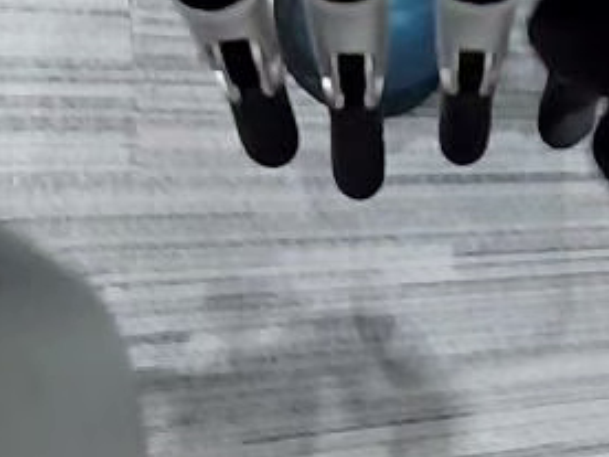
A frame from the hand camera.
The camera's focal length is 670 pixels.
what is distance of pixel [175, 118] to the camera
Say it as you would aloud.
six hundred thirty-five millimetres
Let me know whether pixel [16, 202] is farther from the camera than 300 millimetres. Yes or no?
yes
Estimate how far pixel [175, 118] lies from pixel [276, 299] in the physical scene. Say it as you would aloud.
one hundred eighty-three millimetres
